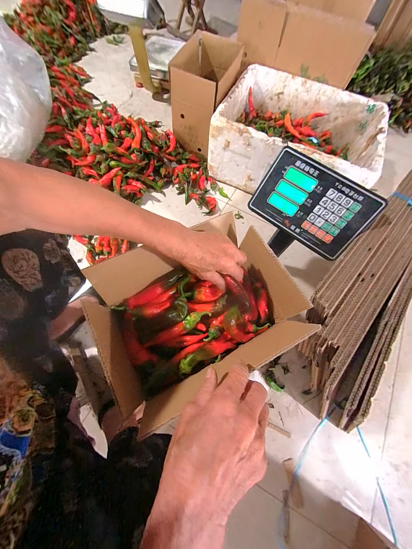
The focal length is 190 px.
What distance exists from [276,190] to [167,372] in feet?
1.434

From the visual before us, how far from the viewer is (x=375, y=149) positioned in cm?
64.4

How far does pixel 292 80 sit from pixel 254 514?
56.36 inches

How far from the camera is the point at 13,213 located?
21.1 cm

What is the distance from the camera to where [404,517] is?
0.470m

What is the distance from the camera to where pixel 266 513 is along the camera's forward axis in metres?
0.473

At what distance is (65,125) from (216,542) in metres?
1.176

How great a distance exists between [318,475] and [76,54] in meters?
2.392

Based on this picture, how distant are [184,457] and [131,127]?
99.4 centimetres

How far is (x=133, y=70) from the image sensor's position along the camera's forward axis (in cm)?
113.7

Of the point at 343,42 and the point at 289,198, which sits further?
the point at 343,42

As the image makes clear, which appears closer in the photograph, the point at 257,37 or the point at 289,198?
the point at 289,198

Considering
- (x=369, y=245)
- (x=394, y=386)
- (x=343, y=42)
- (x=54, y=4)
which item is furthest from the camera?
(x=54, y=4)

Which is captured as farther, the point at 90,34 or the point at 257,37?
the point at 90,34

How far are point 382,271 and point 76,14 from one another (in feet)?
7.748

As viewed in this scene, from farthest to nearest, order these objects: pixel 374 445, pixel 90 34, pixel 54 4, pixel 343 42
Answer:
pixel 90 34
pixel 54 4
pixel 343 42
pixel 374 445

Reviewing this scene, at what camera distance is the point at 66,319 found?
1.771 ft

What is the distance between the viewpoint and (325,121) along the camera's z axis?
0.831 meters

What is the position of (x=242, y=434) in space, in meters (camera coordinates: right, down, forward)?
(0.031, 0.136, 0.163)

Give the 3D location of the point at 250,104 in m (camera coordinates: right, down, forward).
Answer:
(0.197, -0.755, 0.856)

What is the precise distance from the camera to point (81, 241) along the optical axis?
0.720 metres

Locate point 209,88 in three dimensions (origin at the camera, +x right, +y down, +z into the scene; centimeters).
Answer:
(1.2, -63.5, 65.7)

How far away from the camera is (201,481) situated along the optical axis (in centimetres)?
14.6
